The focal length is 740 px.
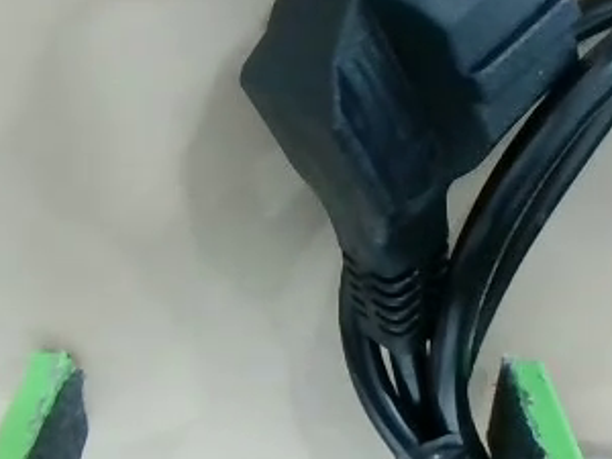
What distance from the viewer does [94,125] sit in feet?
0.429

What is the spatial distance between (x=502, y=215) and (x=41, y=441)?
81 mm

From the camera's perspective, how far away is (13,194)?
5.46 inches

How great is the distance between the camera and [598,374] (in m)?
0.148

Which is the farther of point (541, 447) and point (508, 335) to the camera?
point (508, 335)

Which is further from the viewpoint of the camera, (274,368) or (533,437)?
(274,368)

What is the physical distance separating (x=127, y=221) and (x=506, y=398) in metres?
0.077

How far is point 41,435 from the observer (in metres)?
0.111

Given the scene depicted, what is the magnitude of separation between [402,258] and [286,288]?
4.3 cm

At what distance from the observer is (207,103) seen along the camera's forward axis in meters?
0.127

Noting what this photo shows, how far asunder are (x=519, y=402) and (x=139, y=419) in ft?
0.284

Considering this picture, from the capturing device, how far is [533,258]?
13.6 cm

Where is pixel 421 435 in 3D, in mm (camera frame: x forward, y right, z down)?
(132, 21, 38)

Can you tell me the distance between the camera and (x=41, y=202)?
139mm

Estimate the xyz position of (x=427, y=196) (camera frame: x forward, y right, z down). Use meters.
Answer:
(0.099, 0.016, -0.004)

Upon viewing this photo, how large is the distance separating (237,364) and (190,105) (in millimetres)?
56

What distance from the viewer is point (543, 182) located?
111 mm

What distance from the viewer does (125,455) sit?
0.168 m

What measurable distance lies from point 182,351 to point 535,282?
7.3 cm

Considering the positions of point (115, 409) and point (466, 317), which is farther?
point (115, 409)

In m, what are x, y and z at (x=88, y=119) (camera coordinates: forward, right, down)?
(0.130, -0.040, -0.020)
